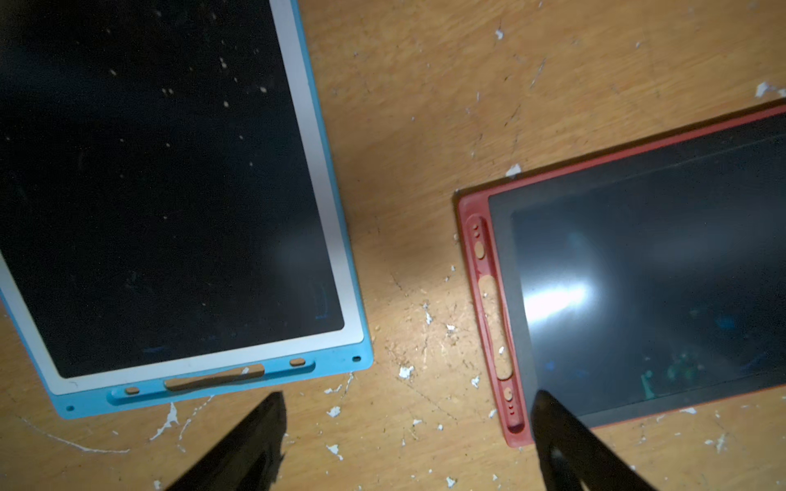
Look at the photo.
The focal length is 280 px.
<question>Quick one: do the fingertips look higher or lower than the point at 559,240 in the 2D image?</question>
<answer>lower</answer>
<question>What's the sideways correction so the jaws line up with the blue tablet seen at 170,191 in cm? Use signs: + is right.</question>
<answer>-11.1</answer>
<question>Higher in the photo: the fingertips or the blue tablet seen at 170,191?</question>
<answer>the blue tablet seen at 170,191</answer>
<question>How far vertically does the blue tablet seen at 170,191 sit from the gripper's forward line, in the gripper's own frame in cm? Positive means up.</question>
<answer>5.1</answer>
